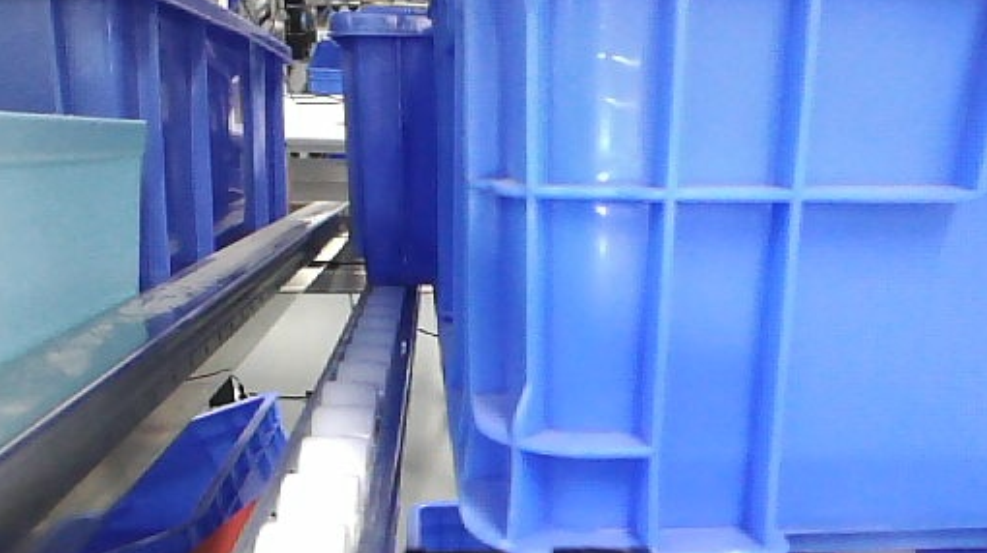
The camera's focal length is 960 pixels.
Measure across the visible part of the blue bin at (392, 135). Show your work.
Actual span: about 18.3 cm
Edge pixels: (378, 9), (409, 284)
Span in pixels = sqrt((409 - 378)^2 + (284 - 9)^2) = 277 px
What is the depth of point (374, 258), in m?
0.653
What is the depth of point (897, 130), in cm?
21.4
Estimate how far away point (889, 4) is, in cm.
20.4
